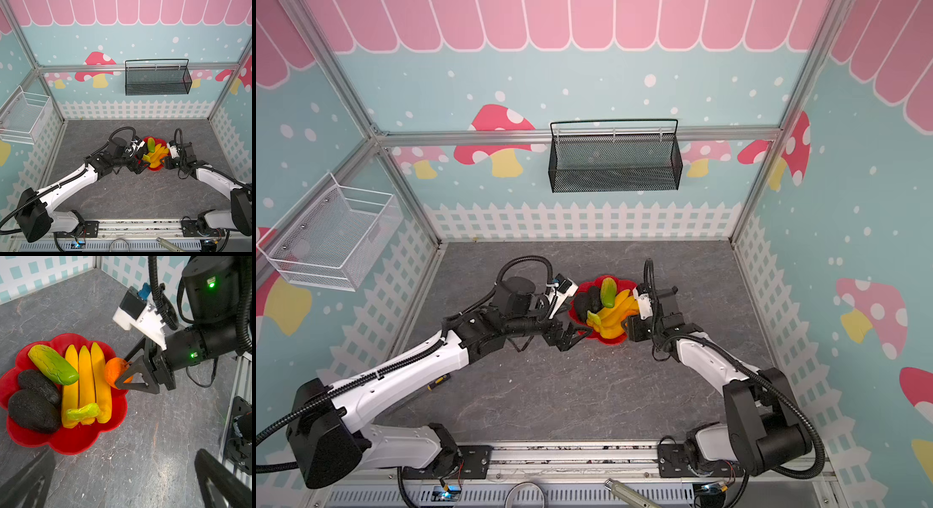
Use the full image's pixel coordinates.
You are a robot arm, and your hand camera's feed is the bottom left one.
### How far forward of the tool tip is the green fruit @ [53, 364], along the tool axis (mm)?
195

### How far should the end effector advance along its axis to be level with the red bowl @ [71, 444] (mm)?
113

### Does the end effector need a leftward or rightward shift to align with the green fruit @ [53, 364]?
left

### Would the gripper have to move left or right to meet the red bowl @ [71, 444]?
left

